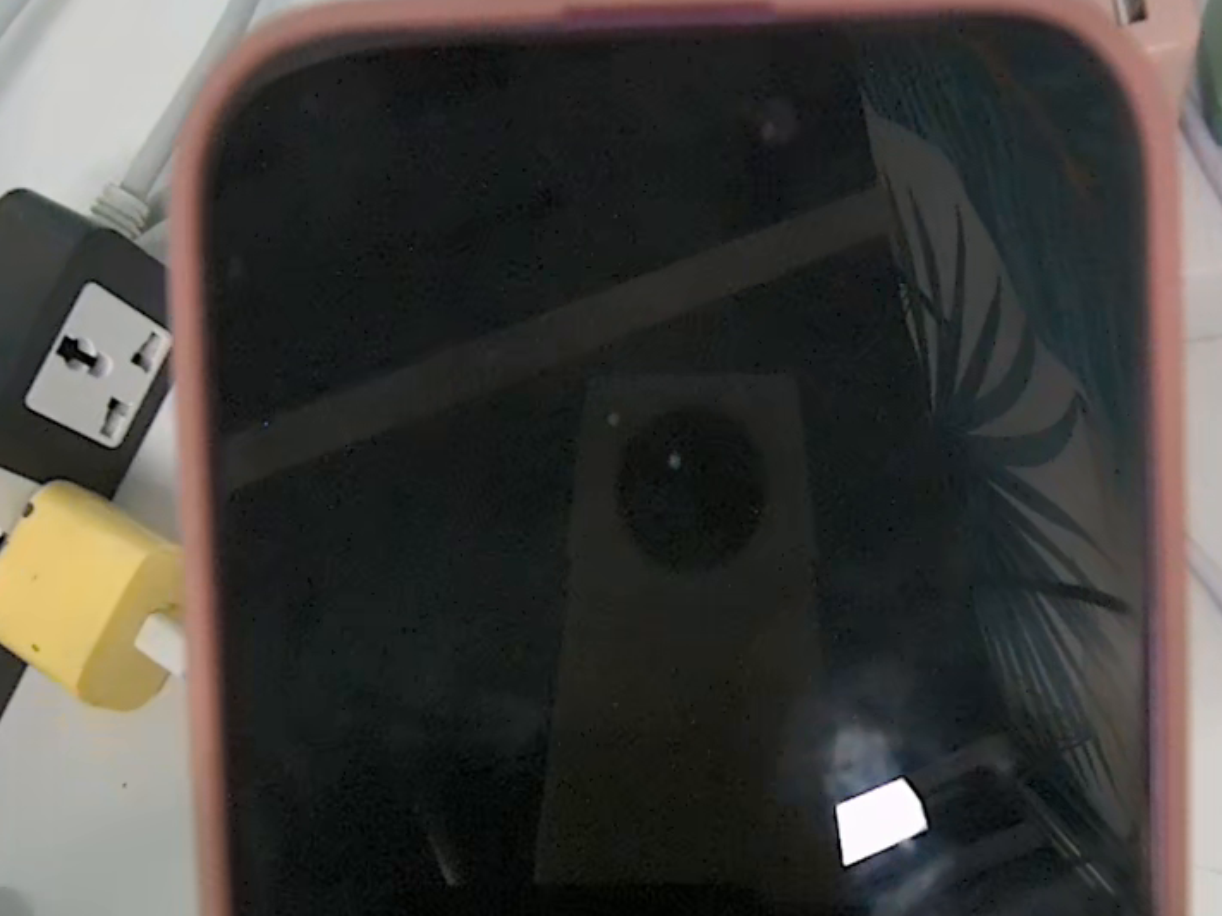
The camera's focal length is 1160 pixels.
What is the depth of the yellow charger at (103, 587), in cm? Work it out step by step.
Real size ≈ 4.1 cm
Edges: (45, 673), (145, 528)
Size in the image = sqrt((145 - 45)^2 + (673 - 528)^2) = 176 px
Depth = focal length * real size / size in the image = 1160 * 4.1 / 176 = 27.0 cm
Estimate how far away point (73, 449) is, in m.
0.306
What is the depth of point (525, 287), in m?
0.081
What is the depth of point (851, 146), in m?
0.081
